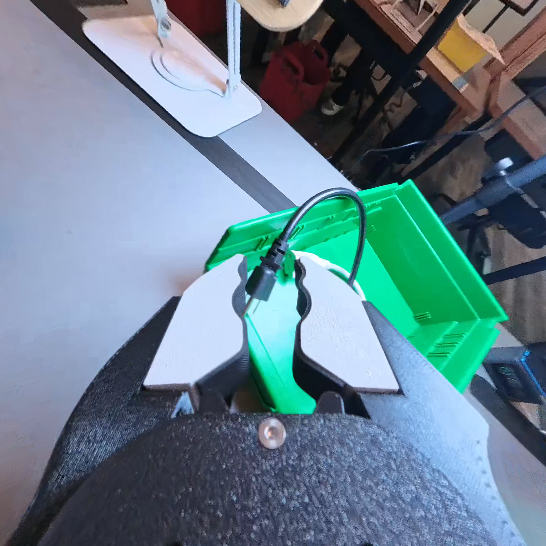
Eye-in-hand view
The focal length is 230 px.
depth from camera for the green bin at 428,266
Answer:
I'd estimate 12.8 inches.
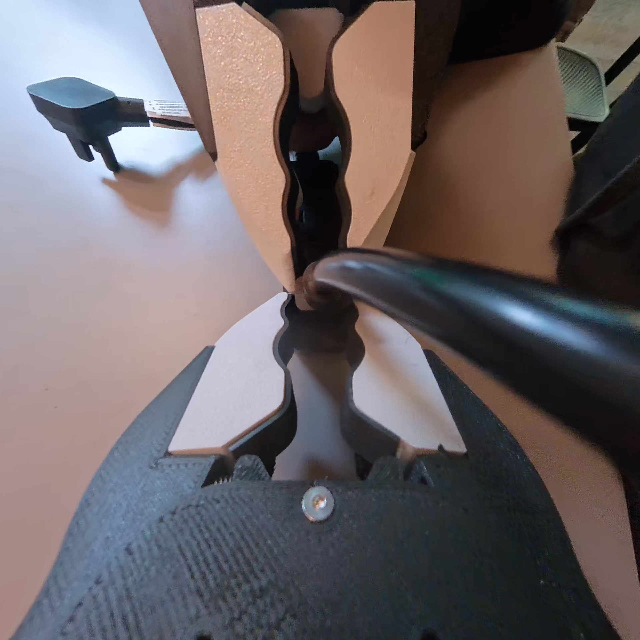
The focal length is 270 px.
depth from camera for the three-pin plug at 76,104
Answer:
I'd estimate 5.8 inches.
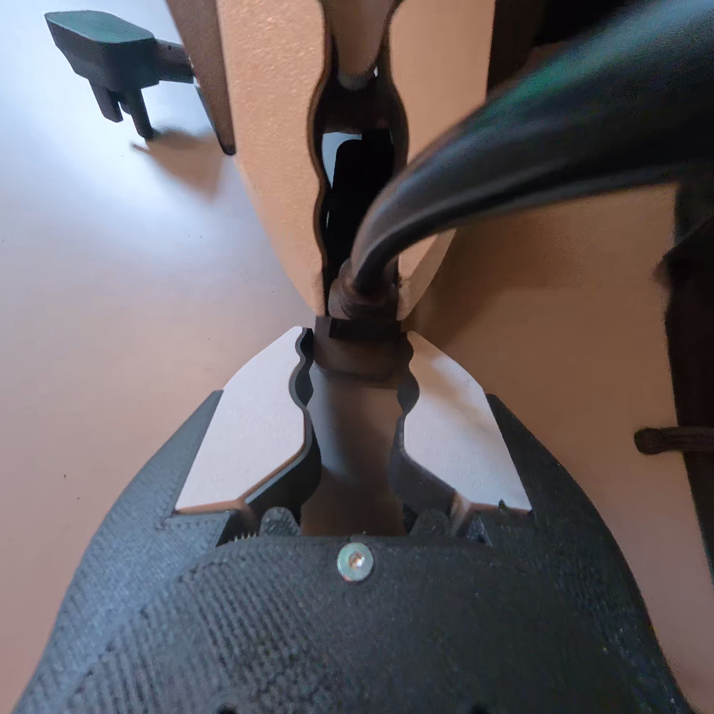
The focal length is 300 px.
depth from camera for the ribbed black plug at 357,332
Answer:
I'd estimate 4.6 inches.
